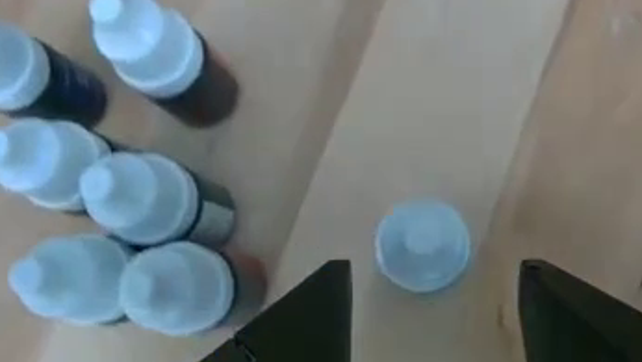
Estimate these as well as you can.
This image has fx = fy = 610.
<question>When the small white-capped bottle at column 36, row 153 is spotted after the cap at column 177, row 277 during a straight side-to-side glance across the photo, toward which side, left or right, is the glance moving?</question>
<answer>Left.</answer>
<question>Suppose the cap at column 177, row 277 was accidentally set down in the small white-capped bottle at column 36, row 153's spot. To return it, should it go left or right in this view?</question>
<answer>Right.</answer>
